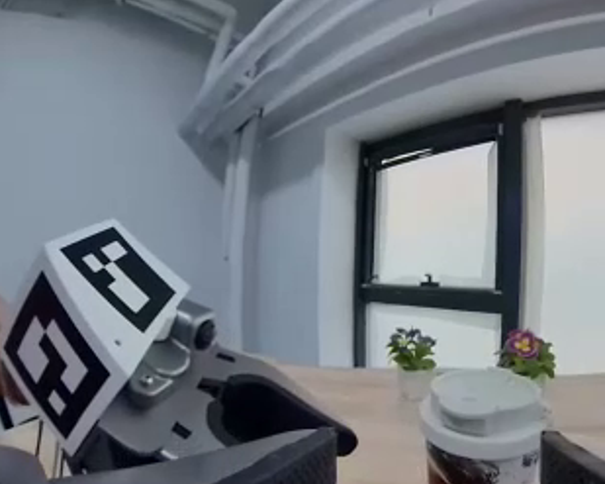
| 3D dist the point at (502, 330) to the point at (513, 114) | 98 centimeters |
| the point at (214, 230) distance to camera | 241 centimeters |
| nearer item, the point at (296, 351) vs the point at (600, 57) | the point at (600, 57) |
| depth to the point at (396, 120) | 148 centimeters |
